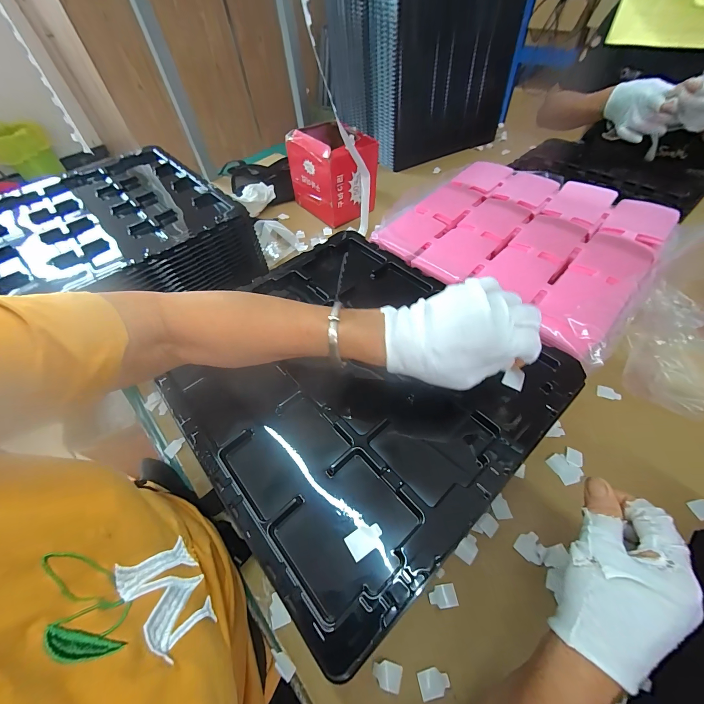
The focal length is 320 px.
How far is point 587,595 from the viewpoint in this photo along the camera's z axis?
0.204 metres

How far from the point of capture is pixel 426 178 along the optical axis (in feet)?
2.572

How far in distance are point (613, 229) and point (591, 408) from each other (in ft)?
0.774

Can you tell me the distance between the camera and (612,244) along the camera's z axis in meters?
0.399

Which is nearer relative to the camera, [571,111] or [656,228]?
[656,228]

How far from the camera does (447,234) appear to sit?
45.2 centimetres

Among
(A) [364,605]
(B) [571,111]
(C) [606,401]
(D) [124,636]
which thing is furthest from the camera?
(B) [571,111]

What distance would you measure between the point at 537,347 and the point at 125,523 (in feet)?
1.096

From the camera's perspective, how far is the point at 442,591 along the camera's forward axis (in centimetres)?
30.5

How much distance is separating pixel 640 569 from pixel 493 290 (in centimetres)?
21.2

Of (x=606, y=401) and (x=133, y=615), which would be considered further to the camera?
(x=606, y=401)

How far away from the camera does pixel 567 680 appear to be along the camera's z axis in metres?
0.191

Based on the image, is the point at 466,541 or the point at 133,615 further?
the point at 466,541

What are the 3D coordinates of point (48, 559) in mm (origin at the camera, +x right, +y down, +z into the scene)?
(-165, 112, 172)

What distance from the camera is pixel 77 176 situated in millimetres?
563

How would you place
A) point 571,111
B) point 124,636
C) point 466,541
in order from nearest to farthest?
point 124,636 → point 466,541 → point 571,111

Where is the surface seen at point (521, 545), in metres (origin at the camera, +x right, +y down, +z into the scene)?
(0.172, 0.195, 0.320)

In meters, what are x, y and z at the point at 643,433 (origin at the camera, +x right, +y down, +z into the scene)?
(0.348, 0.098, 0.378)

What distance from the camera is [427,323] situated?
26.5 cm

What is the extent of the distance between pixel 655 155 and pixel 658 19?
27.46 inches

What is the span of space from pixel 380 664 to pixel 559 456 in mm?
280

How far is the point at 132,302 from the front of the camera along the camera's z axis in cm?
26.0

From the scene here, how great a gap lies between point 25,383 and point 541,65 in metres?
2.012
